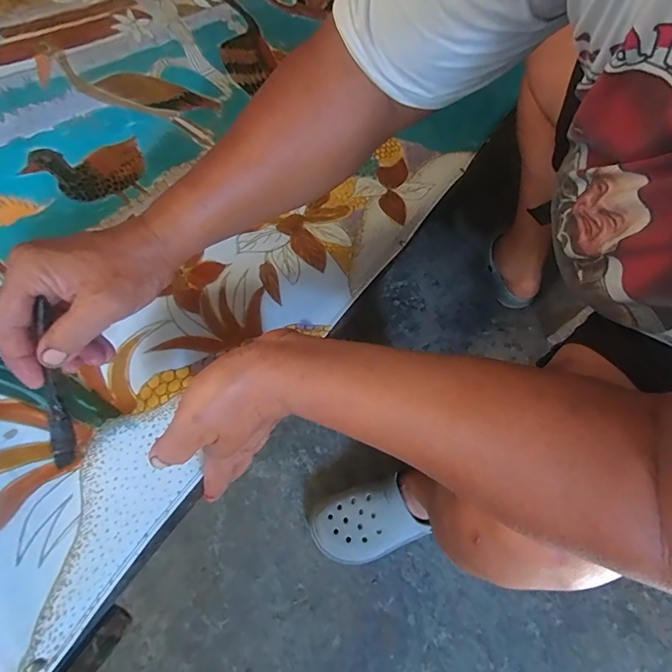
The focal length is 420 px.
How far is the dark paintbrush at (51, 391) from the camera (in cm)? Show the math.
Edge pixels: (37, 297), (68, 465)
Actual size parallel to the image plane ≈ 13.0 cm
Size in the image = √((68 - 37)² + (465 - 297)²) = 171 px
Depth = focal length · actual size / size in the image = 420 · 13.0 / 171 = 31.9 cm
